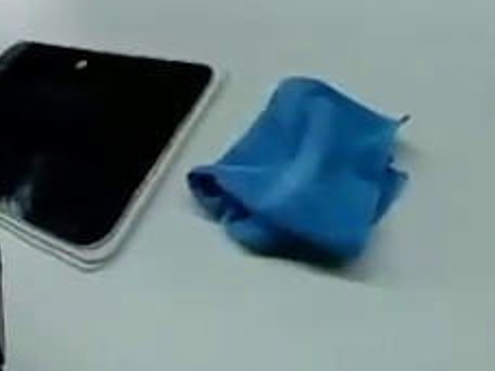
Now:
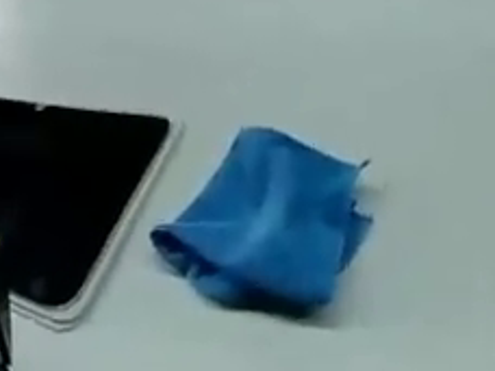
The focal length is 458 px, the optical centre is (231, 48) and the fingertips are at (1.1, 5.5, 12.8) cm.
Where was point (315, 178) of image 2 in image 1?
[352, 132]
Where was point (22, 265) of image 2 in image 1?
[55, 206]
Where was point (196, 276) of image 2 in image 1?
[229, 221]
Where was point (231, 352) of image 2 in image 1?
[256, 302]
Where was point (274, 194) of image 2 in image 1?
[310, 145]
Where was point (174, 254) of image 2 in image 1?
[210, 198]
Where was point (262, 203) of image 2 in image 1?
[298, 154]
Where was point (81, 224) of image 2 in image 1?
[118, 164]
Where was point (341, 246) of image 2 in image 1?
[376, 198]
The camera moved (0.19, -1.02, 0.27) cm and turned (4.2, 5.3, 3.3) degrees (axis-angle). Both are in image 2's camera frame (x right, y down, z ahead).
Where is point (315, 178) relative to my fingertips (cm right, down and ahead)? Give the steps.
Same point in image 1: (352, 132)
Lens distortion: too large to triangulate
Depth ≈ 23.0 cm
Right of the camera ≈ 4.4 cm
Down from the camera ≈ 6.9 cm
From the fingertips = (right, down, depth) − fingertips = (4.4, 6.9, 23.0) − (1.1, 5.5, 12.8) = (3.3, 1.4, 10.2) cm
Between the fingers? no
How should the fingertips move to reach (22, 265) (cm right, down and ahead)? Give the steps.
Same point in image 1: (55, 206)
Lens distortion: too large to triangulate
Depth ≈ 22.3 cm
Right of the camera ≈ -12.0 cm
Down from the camera ≈ 12.6 cm
From the fingertips = (right, down, depth) − fingertips = (-12.0, 12.6, 22.3) − (1.1, 5.5, 12.8) = (-13.1, 7.1, 9.5) cm
Between the fingers? no
